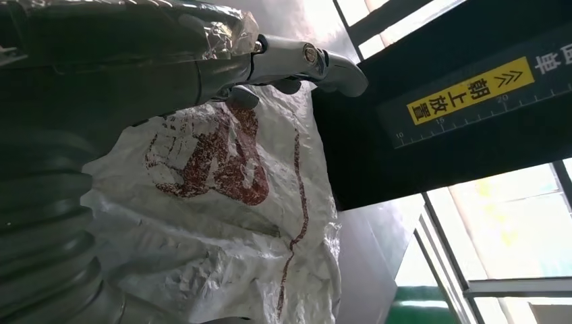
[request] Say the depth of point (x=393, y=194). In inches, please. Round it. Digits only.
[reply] 13
